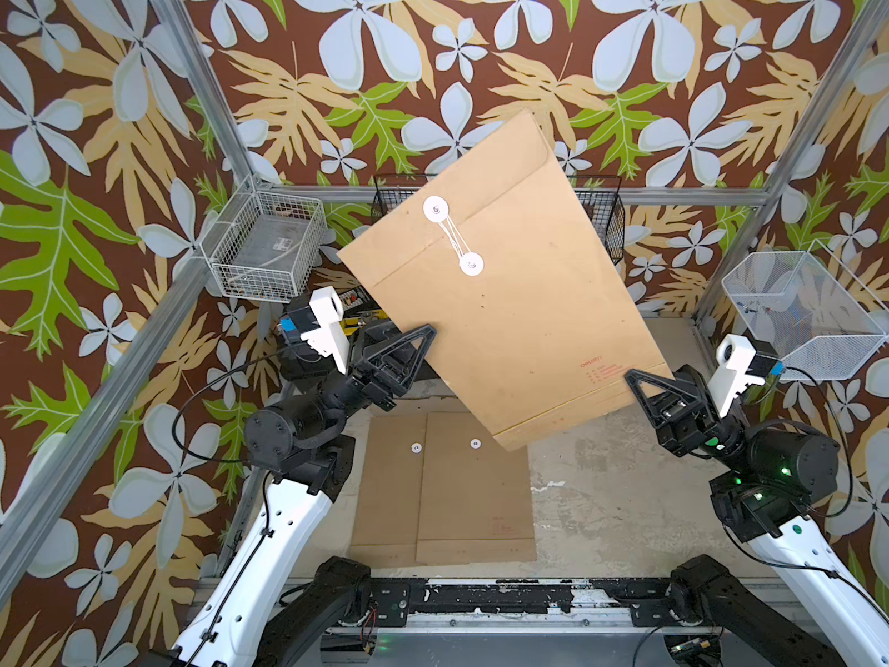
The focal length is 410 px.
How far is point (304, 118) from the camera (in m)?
0.835
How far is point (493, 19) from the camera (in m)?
0.704
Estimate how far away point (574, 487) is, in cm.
90.2
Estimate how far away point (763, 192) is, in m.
0.952
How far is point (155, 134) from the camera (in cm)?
67.7
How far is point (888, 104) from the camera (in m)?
0.687
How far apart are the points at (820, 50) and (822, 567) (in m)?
0.884
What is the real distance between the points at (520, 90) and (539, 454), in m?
0.766
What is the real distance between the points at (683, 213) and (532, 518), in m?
0.812
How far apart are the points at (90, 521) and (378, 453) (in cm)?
48.9
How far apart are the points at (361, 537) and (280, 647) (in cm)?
35.3
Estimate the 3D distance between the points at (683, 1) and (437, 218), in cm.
67.3
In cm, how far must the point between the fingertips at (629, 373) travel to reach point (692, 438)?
10.0
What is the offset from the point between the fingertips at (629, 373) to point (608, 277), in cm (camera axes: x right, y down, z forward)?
-4.3, -10.0, -5.9
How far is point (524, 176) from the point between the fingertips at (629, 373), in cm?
24.7
